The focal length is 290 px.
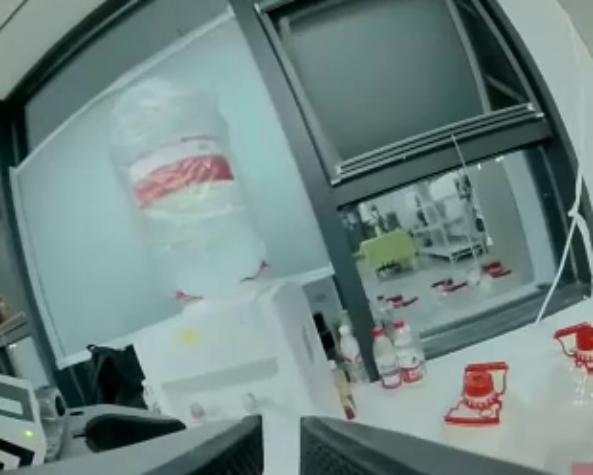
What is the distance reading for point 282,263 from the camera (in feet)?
3.759

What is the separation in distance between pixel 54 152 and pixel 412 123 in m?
1.904

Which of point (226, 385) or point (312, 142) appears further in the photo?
point (312, 142)

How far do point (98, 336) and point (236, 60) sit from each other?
1.559 metres

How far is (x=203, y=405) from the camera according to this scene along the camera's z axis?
489 mm

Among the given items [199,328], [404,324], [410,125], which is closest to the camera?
[199,328]

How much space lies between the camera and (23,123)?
5.036 ft

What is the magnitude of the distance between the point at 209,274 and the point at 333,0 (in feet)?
4.349

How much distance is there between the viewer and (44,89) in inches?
58.94

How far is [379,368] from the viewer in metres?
0.837

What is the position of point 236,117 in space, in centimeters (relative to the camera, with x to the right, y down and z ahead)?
(-24.9, -51.2, 117.6)

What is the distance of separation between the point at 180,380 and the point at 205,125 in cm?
50.8

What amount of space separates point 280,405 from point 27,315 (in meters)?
1.799

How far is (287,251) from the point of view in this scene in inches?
44.85

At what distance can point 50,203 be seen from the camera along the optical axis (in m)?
1.365

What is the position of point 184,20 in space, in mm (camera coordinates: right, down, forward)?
(-579, -1197, 1324)

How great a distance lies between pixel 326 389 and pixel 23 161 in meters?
2.200

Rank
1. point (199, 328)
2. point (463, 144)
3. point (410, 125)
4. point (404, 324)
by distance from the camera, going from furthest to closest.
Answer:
point (410, 125) > point (463, 144) > point (404, 324) > point (199, 328)

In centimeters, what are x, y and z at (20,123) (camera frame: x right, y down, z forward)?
(-197.1, -89.0, 151.9)

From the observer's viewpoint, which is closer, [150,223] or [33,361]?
[150,223]

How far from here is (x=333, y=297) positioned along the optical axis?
4.198 feet

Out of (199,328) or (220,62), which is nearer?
(199,328)

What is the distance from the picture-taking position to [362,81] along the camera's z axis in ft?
3.747
